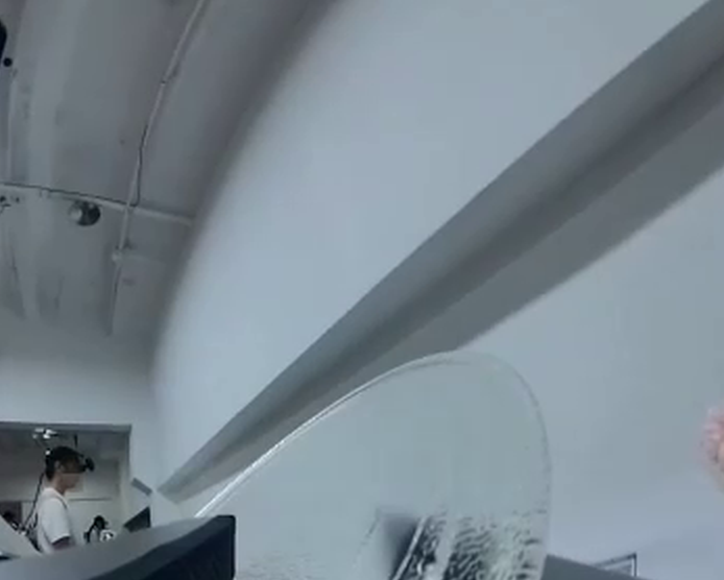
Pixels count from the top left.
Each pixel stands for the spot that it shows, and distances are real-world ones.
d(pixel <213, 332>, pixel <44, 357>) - 2.47 meters
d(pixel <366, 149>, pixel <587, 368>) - 0.70 meters
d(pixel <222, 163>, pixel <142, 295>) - 1.55 meters
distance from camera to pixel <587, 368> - 0.49 meters
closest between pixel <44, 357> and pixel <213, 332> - pixel <213, 332>
